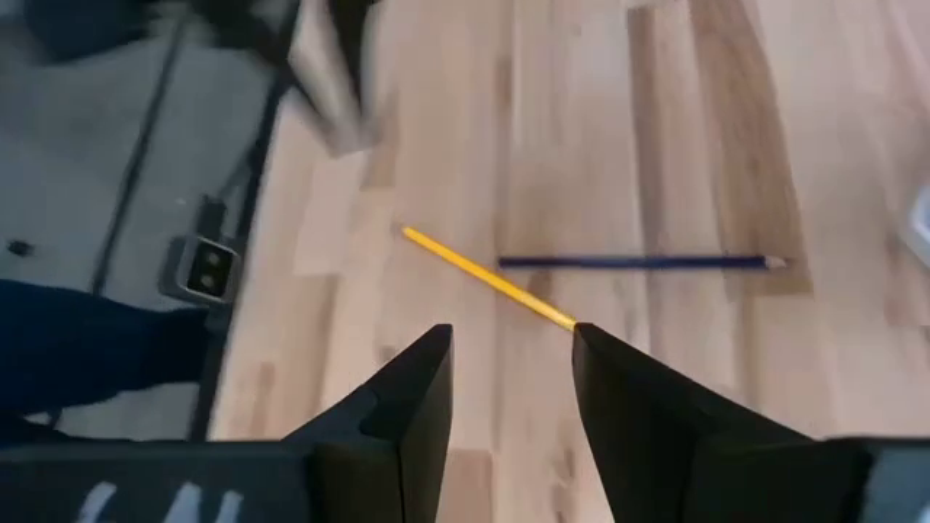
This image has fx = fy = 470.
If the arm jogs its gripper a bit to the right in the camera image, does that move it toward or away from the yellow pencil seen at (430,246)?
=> away from
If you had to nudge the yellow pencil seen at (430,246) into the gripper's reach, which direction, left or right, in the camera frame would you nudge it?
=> right
